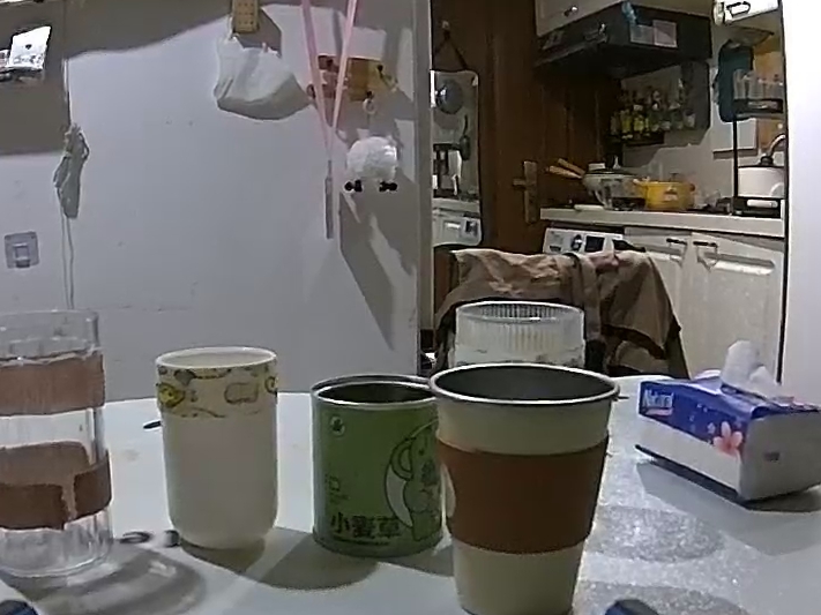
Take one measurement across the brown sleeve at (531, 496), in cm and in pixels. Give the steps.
Real size ≈ 6.3 cm
Endpoints: (450, 496), (597, 497)
Size in pixels = √((597 - 450)² + (497 - 496)²) = 147 px
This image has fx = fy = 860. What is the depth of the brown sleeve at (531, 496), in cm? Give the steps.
Depth = focal length × real size / size in pixels = 860 × 6.3 / 147 = 36.9 cm
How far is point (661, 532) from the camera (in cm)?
45.9
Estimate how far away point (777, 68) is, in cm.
216.8
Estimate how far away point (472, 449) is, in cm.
34.8
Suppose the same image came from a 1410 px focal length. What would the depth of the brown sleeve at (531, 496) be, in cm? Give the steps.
Depth = focal length × real size / size in pixels = 1410 × 6.3 / 147 = 60.4 cm
